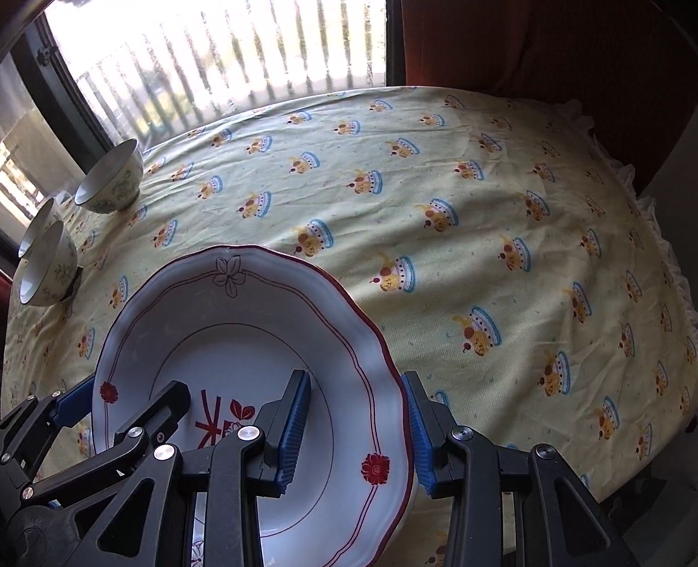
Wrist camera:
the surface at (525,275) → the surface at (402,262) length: 11.4 cm.
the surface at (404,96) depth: 37.0 cm.
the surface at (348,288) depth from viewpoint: 22.7 cm.
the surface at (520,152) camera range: 30.3 cm.
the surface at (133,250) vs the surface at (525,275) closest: The surface at (525,275).
